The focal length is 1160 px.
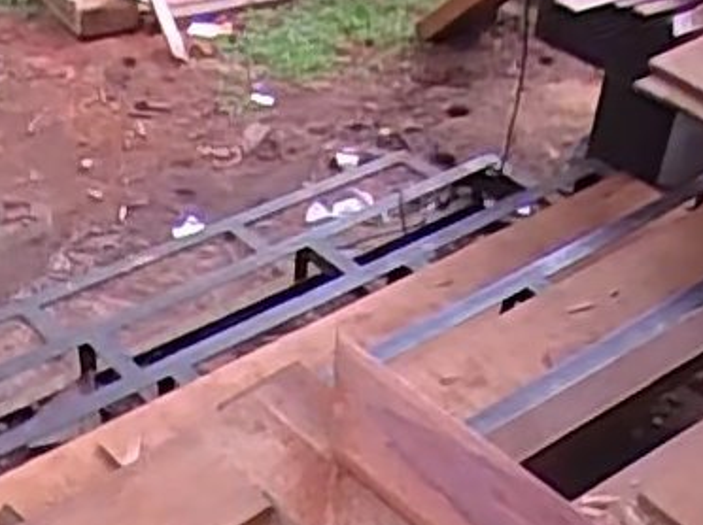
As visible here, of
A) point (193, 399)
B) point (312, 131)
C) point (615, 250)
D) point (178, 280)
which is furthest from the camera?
point (312, 131)

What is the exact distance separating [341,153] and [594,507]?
1.72 meters

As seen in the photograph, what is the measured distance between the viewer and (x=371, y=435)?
60.5cm

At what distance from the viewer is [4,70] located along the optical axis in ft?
8.55

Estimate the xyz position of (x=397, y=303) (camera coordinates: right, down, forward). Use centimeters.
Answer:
(8.4, 7.6, 214.3)

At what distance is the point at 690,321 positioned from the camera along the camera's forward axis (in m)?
1.67

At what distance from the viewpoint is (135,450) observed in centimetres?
168.6

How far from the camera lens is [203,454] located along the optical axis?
0.60 m

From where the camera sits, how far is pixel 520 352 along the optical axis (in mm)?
1859

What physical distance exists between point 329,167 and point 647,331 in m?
1.30

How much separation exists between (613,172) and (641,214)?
0.806 ft

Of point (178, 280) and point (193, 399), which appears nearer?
point (193, 399)

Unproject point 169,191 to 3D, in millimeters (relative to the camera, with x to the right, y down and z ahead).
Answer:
(-417, -160, 2654)

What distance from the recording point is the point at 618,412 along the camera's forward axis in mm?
1562

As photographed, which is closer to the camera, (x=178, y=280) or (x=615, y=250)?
(x=615, y=250)

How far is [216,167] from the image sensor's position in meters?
2.76

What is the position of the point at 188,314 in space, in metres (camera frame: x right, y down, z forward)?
(-0.333, 0.106, 2.347)

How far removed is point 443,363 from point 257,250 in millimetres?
800

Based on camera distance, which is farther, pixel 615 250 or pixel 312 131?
pixel 312 131

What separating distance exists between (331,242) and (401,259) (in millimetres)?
369

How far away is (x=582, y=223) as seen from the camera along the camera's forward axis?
226.0 centimetres

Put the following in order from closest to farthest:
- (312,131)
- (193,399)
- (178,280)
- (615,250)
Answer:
(193,399) → (615,250) → (178,280) → (312,131)

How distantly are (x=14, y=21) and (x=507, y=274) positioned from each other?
130.0cm
